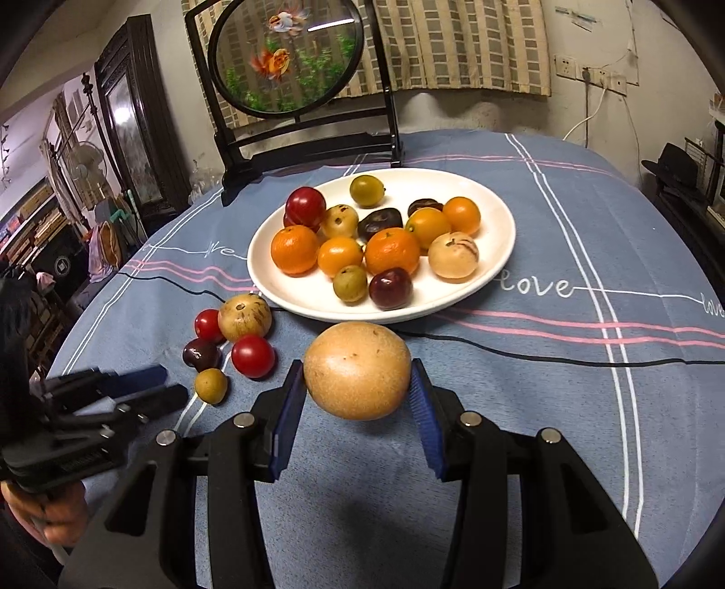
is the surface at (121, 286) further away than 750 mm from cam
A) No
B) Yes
A
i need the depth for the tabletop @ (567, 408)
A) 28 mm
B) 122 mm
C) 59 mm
B
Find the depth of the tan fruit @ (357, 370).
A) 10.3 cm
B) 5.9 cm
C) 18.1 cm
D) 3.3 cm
A
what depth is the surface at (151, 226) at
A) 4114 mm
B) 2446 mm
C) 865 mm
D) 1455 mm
D
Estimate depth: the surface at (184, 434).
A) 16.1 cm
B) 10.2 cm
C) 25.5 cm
A
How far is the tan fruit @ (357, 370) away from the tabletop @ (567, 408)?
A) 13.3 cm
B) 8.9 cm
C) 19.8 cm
A
